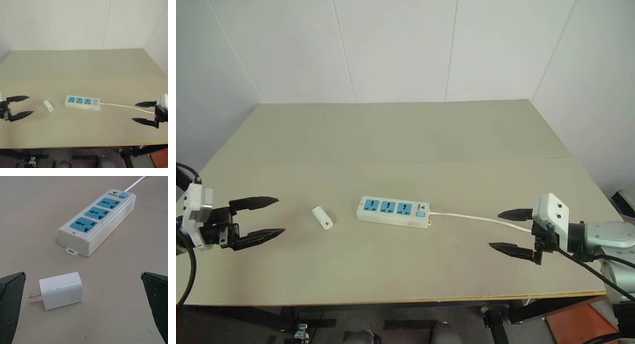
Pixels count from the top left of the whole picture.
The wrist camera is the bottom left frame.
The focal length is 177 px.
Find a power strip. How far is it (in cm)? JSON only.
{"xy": [98, 223], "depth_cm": 27.4}
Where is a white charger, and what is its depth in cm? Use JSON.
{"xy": [59, 290], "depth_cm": 18.7}
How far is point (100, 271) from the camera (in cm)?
24.8
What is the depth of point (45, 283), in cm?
19.1
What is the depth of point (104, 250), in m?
0.28
